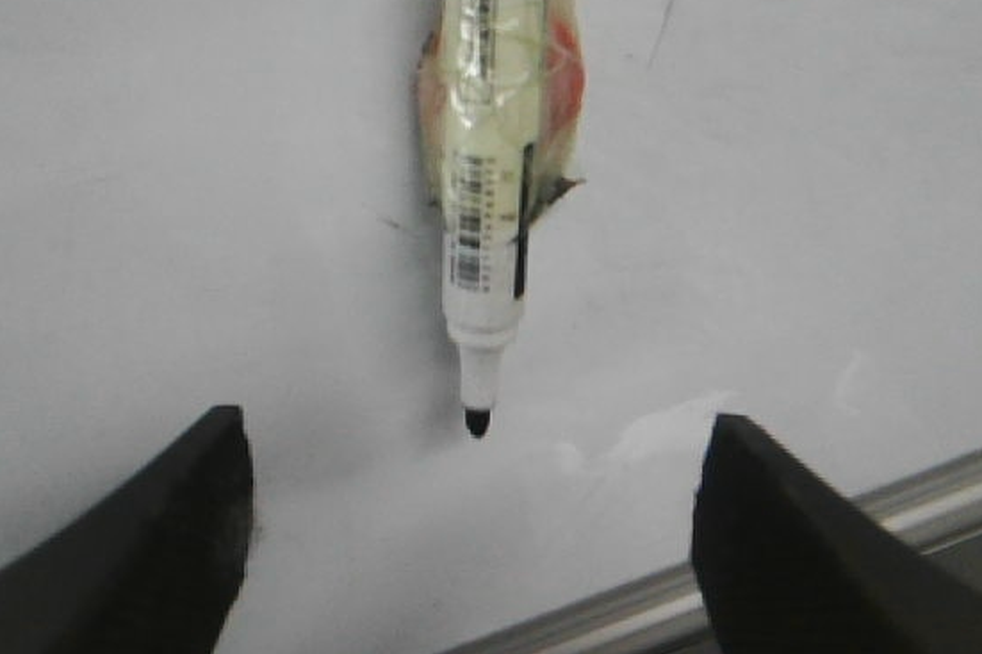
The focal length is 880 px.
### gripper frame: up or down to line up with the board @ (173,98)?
up

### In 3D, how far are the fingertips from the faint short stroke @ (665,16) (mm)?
92

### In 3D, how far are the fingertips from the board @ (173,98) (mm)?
81

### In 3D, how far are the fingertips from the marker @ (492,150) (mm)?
49

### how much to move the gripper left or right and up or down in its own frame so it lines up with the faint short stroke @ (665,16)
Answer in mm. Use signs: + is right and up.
(36, 50)

